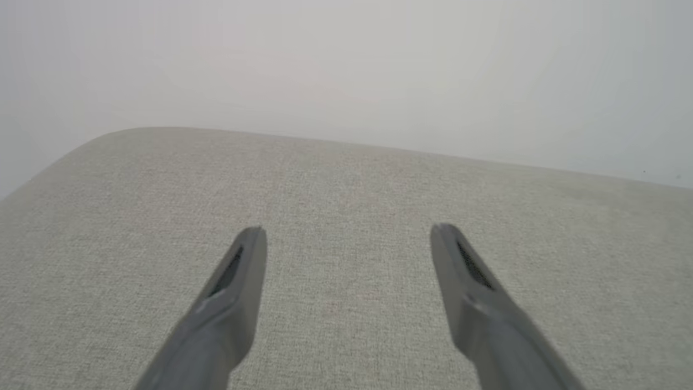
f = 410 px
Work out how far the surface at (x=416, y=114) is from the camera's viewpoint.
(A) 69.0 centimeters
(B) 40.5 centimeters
A

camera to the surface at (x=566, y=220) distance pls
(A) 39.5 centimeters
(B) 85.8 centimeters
A

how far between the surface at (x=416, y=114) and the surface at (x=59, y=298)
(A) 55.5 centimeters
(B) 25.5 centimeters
A

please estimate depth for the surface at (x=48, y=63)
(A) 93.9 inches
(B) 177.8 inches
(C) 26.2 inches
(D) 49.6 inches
C

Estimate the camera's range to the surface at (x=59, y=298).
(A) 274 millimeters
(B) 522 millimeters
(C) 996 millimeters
A

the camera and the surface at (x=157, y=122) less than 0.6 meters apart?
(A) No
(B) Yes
A

